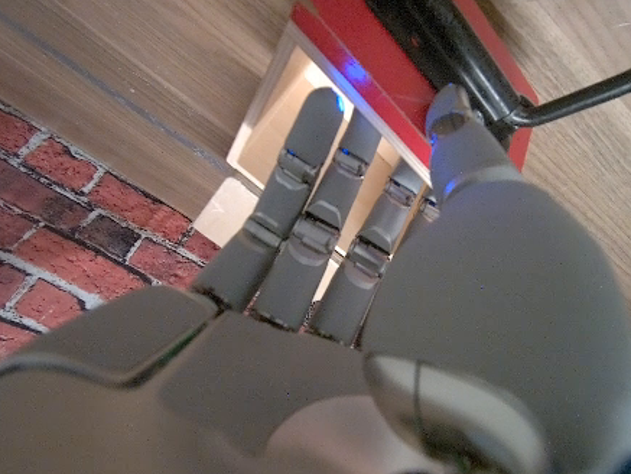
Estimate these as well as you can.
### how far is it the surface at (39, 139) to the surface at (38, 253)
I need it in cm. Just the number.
19.4

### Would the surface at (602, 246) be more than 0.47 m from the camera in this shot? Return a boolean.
False

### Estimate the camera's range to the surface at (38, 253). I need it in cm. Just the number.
62.2

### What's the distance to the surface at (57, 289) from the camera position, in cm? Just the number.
61.5

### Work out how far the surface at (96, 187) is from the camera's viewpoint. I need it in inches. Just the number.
26.6

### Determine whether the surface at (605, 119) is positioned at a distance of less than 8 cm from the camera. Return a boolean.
False

